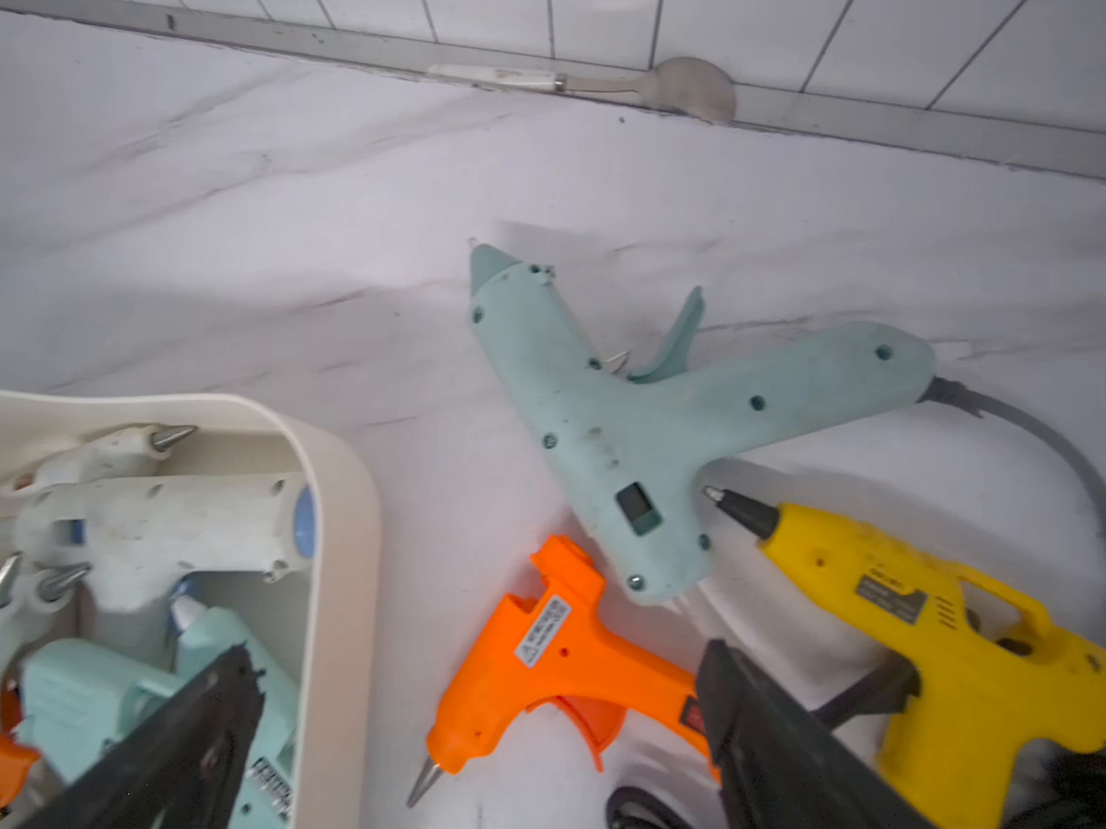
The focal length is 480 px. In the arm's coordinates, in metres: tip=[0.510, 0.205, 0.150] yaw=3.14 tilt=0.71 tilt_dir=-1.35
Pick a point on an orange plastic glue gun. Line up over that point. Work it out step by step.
Orange plastic glue gun: pixel (557, 669)
Where the gripper would land: (538, 589)
Error right in the picture ~ 0.007 m
Error up in the picture ~ -0.028 m
Picture right, in the arm's axes = (cos(yaw), sin(yaw)) = (cos(3.14), sin(3.14)) = (-1.000, 0.002)
Picture up, in the arm's axes = (-sin(yaw), cos(yaw)) = (-0.002, -1.000)
Move = error right * picture right + error up * picture up = 0.007 * (-1.000, 0.002) + (-0.028) * (-0.002, -1.000) = (-0.007, 0.028) m
Goal = tip + move = (0.510, 0.205) + (-0.007, 0.028) = (0.503, 0.233) m
Distance to move = sqrt((-0.007)**2 + 0.028**2) = 0.029 m
Lined up before moving (within 0.02 m)? 0.029 >= 0.02, so no
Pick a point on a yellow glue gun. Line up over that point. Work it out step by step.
Yellow glue gun: pixel (929, 609)
Where the gripper would land: (538, 589)
Error right in the picture ~ 0.139 m
Error up in the picture ~ -0.001 m
Picture right, in the arm's axes = (cos(yaw), sin(yaw)) = (cos(3.14), sin(3.14)) = (-1.000, 0.002)
Picture up, in the arm's axes = (-sin(yaw), cos(yaw)) = (-0.002, -1.000)
Move = error right * picture right + error up * picture up = 0.139 * (-1.000, 0.002) + (-0.001) * (-0.002, -1.000) = (-0.139, 0.001) m
Goal = tip + move = (0.510, 0.205) + (-0.139, 0.001) = (0.371, 0.206) m
Distance to move = sqrt((-0.139)**2 + 0.001**2) = 0.139 m
Lined up before moving (within 0.02 m)? 0.139 >= 0.02, so no
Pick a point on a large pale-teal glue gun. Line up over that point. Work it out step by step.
Large pale-teal glue gun: pixel (625, 424)
Where the gripper would land: (538, 589)
Error right in the picture ~ 0.037 m
Error up in the picture ~ 0.062 m
Picture right, in the arm's axes = (cos(yaw), sin(yaw)) = (cos(3.14), sin(3.14)) = (-1.000, 0.002)
Picture up, in the arm's axes = (-sin(yaw), cos(yaw)) = (-0.002, -1.000)
Move = error right * picture right + error up * picture up = 0.037 * (-1.000, 0.002) + 0.062 * (-0.002, -1.000) = (-0.037, -0.062) m
Goal = tip + move = (0.510, 0.205) + (-0.037, -0.062) = (0.473, 0.143) m
Distance to move = sqrt((-0.037)**2 + (-0.062)**2) = 0.072 m
Lined up before moving (within 0.02 m)? 0.072 >= 0.02, so no
